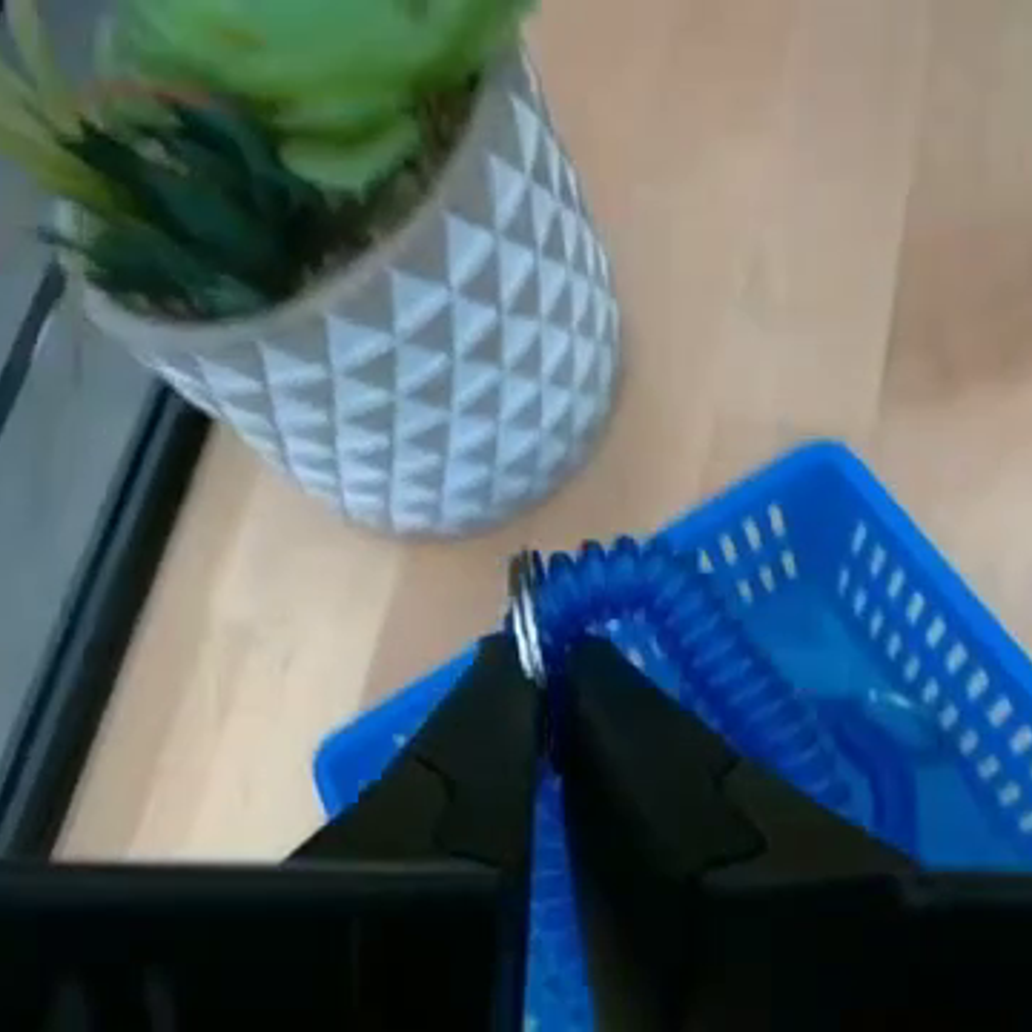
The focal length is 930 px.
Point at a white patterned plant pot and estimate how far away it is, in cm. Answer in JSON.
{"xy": [414, 385], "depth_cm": 23.4}
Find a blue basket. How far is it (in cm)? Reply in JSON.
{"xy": [887, 643], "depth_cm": 23.7}
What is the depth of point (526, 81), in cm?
21.7
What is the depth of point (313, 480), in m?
0.28
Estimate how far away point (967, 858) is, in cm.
22.3
